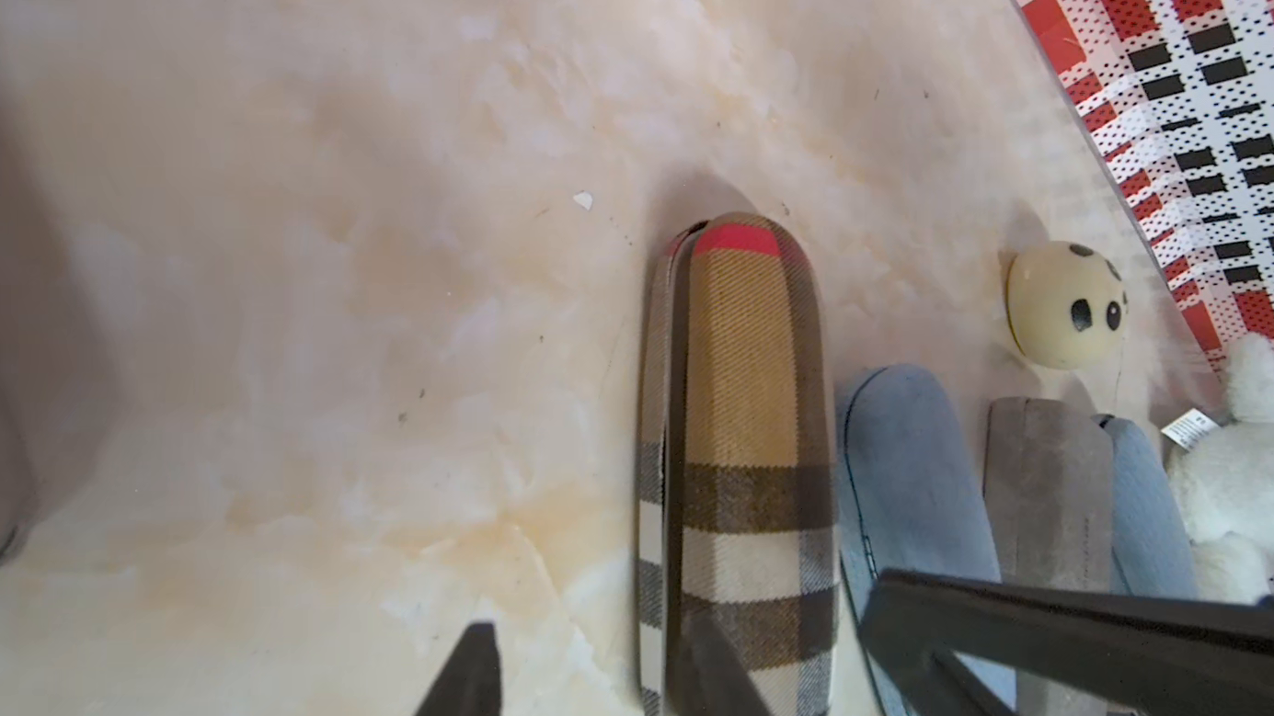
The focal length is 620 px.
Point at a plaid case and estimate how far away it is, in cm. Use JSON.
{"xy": [734, 389], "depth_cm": 17.7}
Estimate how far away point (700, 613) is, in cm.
16.8
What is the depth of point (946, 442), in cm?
23.2
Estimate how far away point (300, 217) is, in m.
0.15
